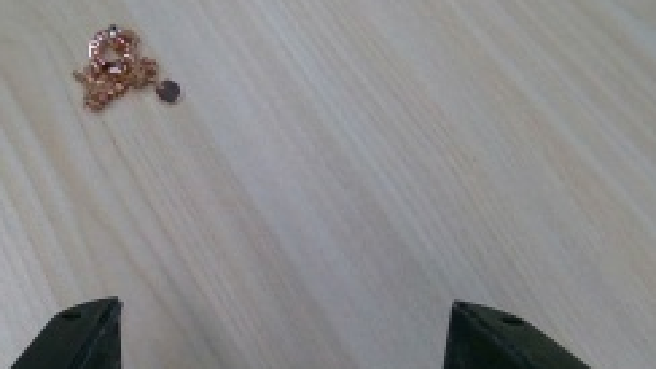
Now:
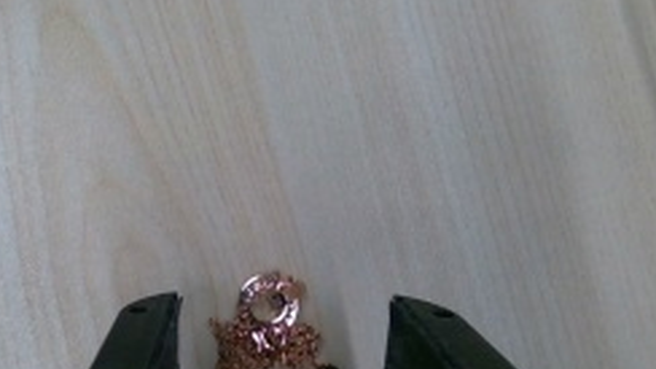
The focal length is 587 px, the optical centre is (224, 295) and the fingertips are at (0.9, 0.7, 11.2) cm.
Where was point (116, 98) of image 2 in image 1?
out of view
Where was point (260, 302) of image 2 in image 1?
[106, 49]
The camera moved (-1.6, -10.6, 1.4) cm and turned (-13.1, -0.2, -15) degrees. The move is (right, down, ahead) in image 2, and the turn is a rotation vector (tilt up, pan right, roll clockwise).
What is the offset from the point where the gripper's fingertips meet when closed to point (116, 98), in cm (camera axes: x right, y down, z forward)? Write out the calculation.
Same point in image 1: out of view, so can't triangulate
Estimated depth ≈ 12.1 cm
Right of the camera = (x - centre x) · depth / focal length = (116 - 224) · 12.1 / 587 = -2.2 cm
Down from the camera = (y - centre y) · depth / focal length = (98 - 295) · 12.1 / 587 = -4.1 cm
Offset = (right, down, depth) - fingertips = (-2.2, -4.1, 12.1) - (0.9, 0.7, 11.2) = (-3.1, -4.8, 0.9) cm
Would closing now pinch that exact spot? no
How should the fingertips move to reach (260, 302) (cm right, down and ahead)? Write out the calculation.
Same point in image 1: (106, 49)
Lens distortion: small
Corrected for the turn = (106, 49) rotated by (13.1, 0.2, 15) degrees = (188, -154)
Disparity in y = -154 - 302 = -456 px
Pixels from centre = -154 - 295 = -449 px
Depth = (focal length · move down - pixels from centre · move ahead) / disparity = (587 · (-10.6) - (-449) · 1.4) / (-456) = (-6222.2 - (-628.6)) / (-456) = -5593.6 / (-456) = 12.3 cm
Right of the camera = (x - centre x) · depth / focal length = (260 - 224) · 12.3 / 587 = 0.8 cm
Down from the camera = (y - centre y) · depth / focal length = (302 - 295) · 12.3 / 587 = 0.1 cm
Offset = (right, down, depth) - fingertips = (0.8, 0.1, 12.3) - (0.9, 0.7, 11.2) = (-0.1, -0.6, 1.1) cm
Would closing now pinch that exact spot? maybe
